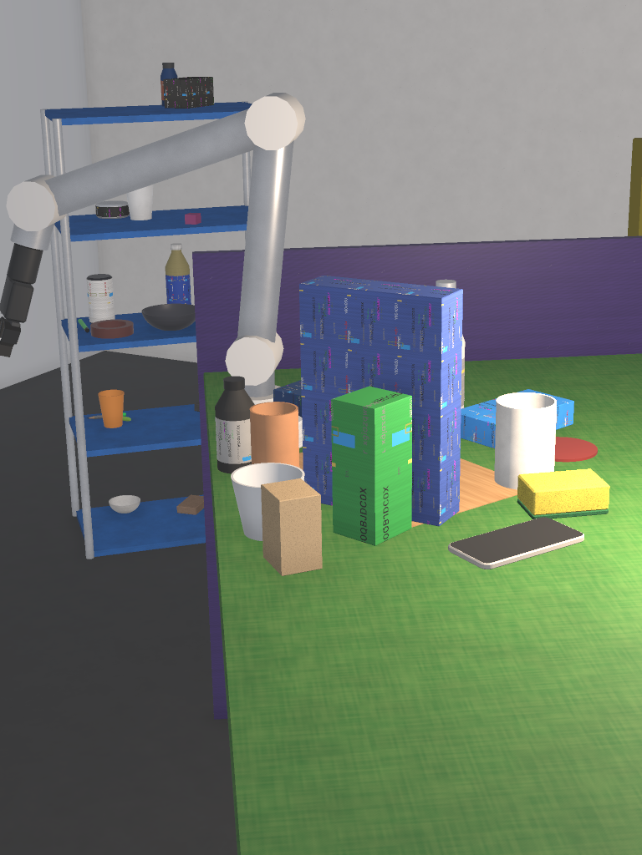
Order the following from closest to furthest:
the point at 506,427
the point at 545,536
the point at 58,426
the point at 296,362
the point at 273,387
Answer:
the point at 545,536, the point at 506,427, the point at 273,387, the point at 296,362, the point at 58,426

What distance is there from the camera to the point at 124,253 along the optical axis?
17.136 ft

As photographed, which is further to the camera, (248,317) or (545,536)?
(248,317)

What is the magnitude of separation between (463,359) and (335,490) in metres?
0.458

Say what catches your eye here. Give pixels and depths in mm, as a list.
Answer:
- bottle (233, 426): 1852 mm
- box (389, 357): 1640 mm

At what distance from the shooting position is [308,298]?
1.676 m

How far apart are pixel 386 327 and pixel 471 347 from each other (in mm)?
824

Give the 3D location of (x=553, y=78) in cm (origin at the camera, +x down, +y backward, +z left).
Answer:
(-111.1, -421.7, -73.9)

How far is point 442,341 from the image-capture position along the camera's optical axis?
1600 millimetres

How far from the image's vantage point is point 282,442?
178.7cm

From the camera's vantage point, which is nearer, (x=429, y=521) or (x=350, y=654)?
(x=350, y=654)

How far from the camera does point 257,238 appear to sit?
2035 millimetres

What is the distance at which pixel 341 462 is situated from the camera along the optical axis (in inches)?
63.79

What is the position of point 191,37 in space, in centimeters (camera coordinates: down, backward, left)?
(-141.3, -481.0, 47.1)

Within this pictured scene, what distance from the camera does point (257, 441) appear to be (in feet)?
5.889

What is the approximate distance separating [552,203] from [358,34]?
0.885 m

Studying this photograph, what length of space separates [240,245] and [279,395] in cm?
301.3

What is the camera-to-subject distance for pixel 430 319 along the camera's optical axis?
1.596 meters
